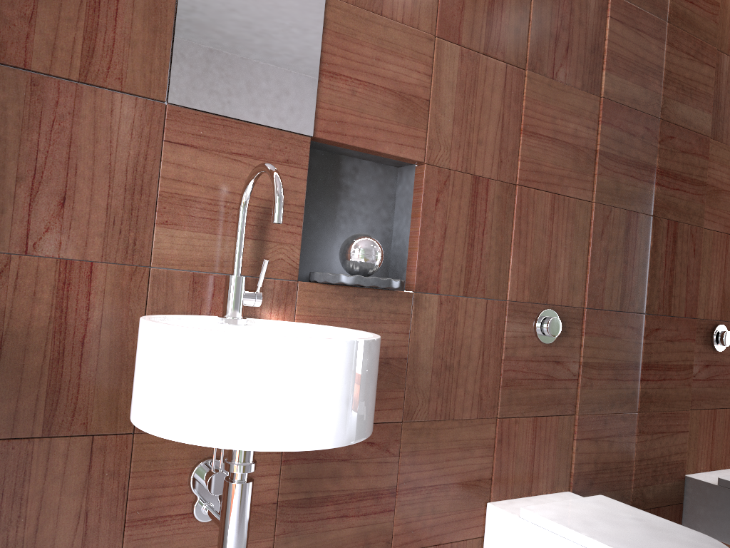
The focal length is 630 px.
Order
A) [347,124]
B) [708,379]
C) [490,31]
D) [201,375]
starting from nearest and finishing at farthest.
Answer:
[201,375] < [347,124] < [490,31] < [708,379]

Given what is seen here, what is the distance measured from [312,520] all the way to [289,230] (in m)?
0.65

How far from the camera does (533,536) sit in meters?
1.55

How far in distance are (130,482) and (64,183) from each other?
1.87 feet

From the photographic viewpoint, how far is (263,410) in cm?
91

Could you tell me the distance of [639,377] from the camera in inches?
79.7

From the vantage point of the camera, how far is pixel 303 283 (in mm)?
1387

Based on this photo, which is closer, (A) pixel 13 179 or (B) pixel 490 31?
(A) pixel 13 179

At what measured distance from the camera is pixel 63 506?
3.74 ft

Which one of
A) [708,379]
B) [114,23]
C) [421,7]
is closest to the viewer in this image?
[114,23]

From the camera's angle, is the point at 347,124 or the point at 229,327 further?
the point at 347,124

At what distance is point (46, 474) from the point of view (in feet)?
3.68

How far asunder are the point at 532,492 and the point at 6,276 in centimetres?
143

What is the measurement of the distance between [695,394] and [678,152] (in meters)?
0.75

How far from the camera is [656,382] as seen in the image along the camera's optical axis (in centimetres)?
198

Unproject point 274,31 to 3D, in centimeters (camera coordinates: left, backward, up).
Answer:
(19, -133, 51)

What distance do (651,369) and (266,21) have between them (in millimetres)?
1547

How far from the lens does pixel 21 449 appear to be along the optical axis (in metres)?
1.10

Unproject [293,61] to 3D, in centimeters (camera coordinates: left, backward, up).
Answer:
(15, -136, 46)

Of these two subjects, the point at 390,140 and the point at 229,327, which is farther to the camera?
the point at 390,140

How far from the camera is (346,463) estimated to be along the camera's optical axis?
4.78 ft

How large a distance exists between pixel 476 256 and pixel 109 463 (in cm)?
99

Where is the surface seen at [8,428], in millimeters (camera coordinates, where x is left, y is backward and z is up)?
(614, -1089, -266)
